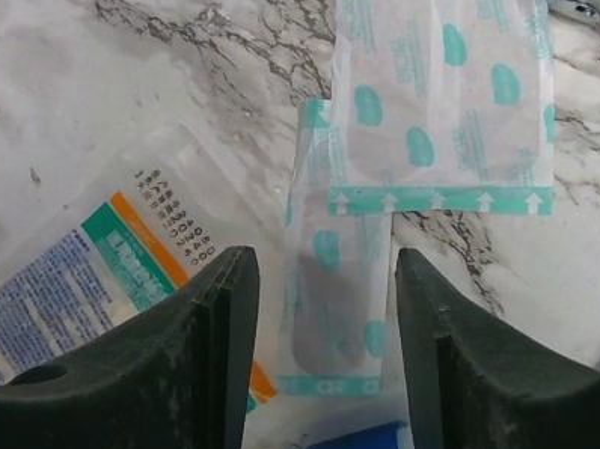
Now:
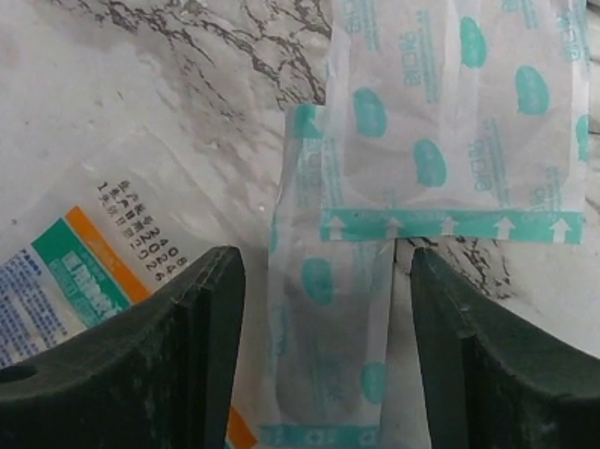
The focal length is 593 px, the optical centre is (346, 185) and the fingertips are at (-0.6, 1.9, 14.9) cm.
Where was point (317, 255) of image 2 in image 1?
[326, 227]
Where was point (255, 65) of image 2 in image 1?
[271, 68]
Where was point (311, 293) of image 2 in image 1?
[321, 259]
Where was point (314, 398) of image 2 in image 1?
[324, 352]
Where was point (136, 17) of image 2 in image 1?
[170, 30]
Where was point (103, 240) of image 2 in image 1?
[141, 221]
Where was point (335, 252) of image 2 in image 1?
[341, 224]
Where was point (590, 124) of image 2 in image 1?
[555, 112]
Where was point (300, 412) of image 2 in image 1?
[313, 364]
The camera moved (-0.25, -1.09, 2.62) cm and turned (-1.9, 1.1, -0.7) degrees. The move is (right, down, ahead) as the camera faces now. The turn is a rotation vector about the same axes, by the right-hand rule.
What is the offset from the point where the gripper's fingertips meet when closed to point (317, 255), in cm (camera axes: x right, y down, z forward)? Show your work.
Same point in image 1: (326, 227)
Lens distortion: small
With the camera's turn undone = (326, 227) rotated by (1.9, -1.1, 0.7) degrees = (314, 207)
Shift in y = 207 - 255 = -48 px
Pixels from centre = 207 - 185 = 22 px
Depth = (focal length × move down - pixels from centre × move ahead) / shift = (593 × (-1.09) - 22 × 2.62) / (-48) = (-646.37 - 57.64) / (-48) = -704.01 / (-48) = 14.7 cm
Right of the camera = (x - centre x) × depth / focal length = (317 - 346) × 14.7 / 593 = -0.7 cm
Down from the camera = (y - centre y) × depth / focal length = (255 - 185) × 14.7 / 593 = 1.7 cm
Offset = (right, down, depth) - fingertips = (-0.7, 1.7, 14.7) - (-0.6, 1.9, 14.9) = (-0.1, -0.2, -0.2) cm
Between the fingers? yes
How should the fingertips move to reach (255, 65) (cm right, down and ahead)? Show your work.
Same point in image 1: (271, 68)
Lens distortion: small
With the camera's turn undone = (271, 68) rotated by (1.9, -1.1, 0.7) degrees = (260, 46)
Shift in y = 46 - 65 = -19 px
Pixels from centre = 46 - 185 = -139 px
Depth = (focal length × move down - pixels from centre × move ahead) / shift = (593 × (-1.09) - (-139) × 2.62) / (-19) = (-646.37 - (-364.18)) / (-19) = -282.19 / (-19) = 14.9 cm
Right of the camera = (x - centre x) × depth / focal length = (255 - 346) × 14.9 / 593 = -2.3 cm
Down from the camera = (y - centre y) × depth / focal length = (65 - 185) × 14.9 / 593 = -3.0 cm
Offset = (right, down, depth) - fingertips = (-2.3, -3.0, 14.9) - (-0.6, 1.9, 14.9) = (-1.7, -4.9, 0.0) cm
Between the fingers? no
